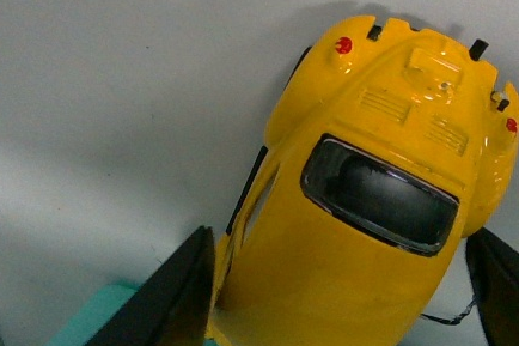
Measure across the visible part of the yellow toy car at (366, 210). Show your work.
Physical size ≈ 3.9 cm
Endpoints: (263, 159), (454, 254)
Apparent size = √((454 − 263)² + (254 − 159)²) = 213 px
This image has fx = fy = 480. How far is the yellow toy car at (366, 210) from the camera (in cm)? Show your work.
Depth = focal length × physical size / apparent size = 480 × 3.9 / 213 = 8.8 cm
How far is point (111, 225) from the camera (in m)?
0.17
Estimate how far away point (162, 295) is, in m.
0.08
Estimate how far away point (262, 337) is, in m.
0.09
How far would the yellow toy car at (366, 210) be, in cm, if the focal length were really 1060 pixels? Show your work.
Depth = focal length × physical size / apparent size = 1060 × 3.9 / 213 = 19.4 cm
